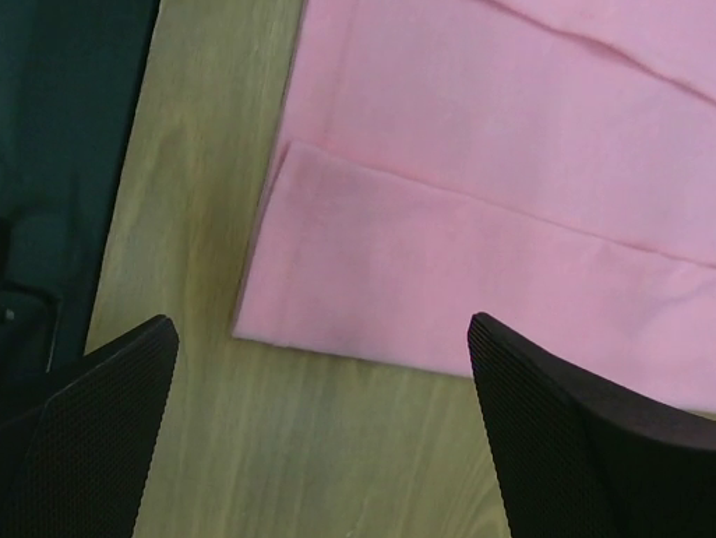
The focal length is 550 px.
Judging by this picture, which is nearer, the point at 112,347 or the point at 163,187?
the point at 112,347

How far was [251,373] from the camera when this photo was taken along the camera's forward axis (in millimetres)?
225

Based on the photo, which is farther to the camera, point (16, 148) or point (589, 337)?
point (589, 337)

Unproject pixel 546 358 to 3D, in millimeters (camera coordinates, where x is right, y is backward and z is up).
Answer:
(37, -111, -18)

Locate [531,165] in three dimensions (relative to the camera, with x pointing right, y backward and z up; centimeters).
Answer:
(7.4, -23.9, 4.5)

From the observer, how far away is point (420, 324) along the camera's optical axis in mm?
238

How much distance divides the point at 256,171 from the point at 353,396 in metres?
0.102

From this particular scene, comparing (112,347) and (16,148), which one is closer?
(112,347)

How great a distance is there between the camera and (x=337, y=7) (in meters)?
0.210

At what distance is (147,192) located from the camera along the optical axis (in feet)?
0.675

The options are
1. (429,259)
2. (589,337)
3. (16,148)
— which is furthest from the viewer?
(589,337)

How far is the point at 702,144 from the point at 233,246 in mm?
216

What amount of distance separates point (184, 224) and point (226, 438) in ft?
0.292

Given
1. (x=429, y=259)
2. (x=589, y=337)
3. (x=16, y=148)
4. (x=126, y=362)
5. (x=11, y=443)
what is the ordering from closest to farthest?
(x=11, y=443) → (x=126, y=362) → (x=16, y=148) → (x=429, y=259) → (x=589, y=337)

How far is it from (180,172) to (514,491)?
15.9cm

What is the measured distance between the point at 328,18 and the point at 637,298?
0.186 metres

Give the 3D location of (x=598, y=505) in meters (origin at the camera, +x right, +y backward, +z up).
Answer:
(0.033, -0.078, -0.033)

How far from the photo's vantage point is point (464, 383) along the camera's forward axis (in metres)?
0.247

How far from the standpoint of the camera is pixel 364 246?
226 millimetres

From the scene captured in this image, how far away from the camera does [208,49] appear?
203mm

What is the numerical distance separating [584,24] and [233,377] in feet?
0.681

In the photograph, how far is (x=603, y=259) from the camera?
0.830 feet

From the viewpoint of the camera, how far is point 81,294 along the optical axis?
8.10 inches
